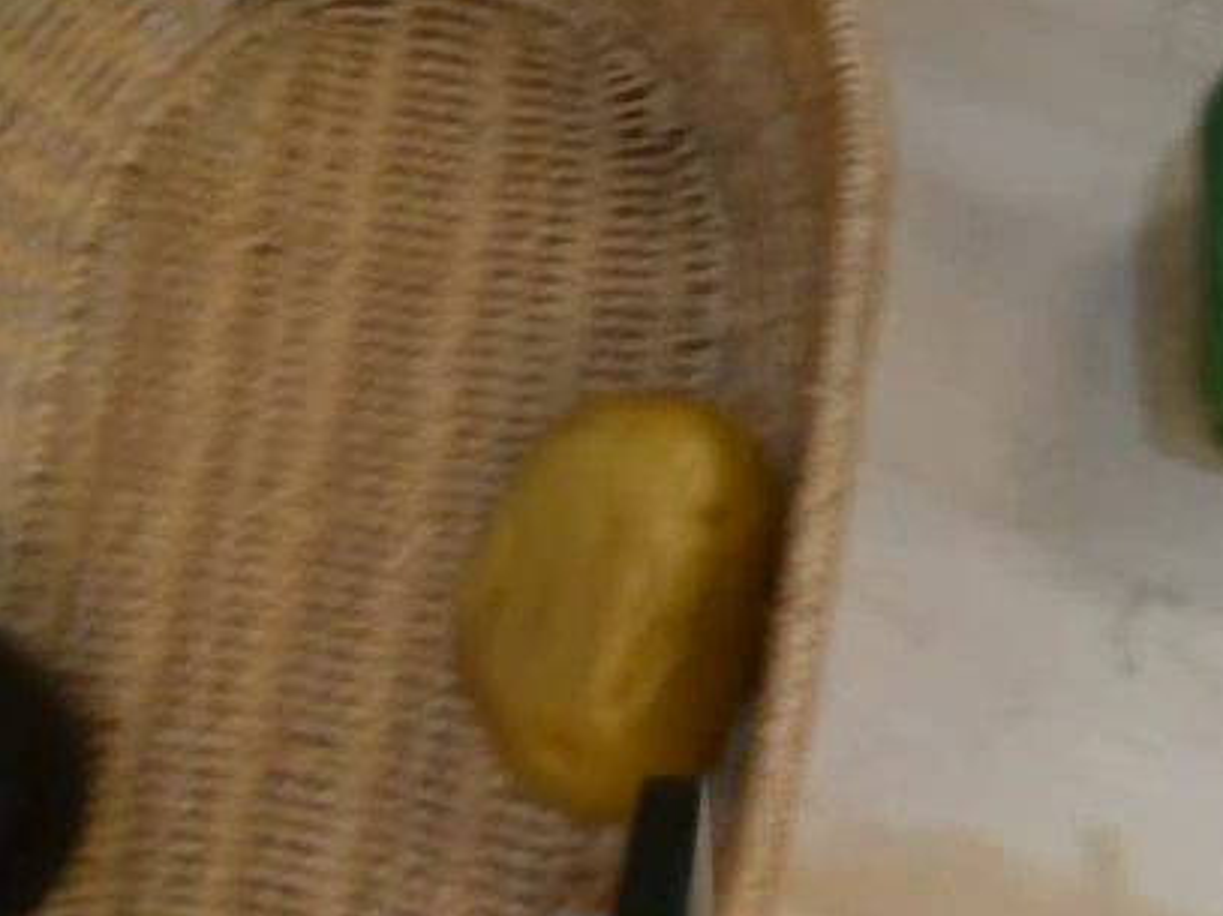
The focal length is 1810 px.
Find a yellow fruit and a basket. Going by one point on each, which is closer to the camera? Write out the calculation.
Yellow fruit: pixel (614, 614), depth ≈ 35.6 cm
Basket: pixel (271, 142), depth ≈ 45.4 cm
Compare the depths: 35.6 < 45.4
Answer: yellow fruit
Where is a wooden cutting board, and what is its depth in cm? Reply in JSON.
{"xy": [1179, 734], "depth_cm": 39.4}
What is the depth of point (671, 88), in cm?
43.7
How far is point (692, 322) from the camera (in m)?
0.424
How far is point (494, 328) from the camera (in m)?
0.435
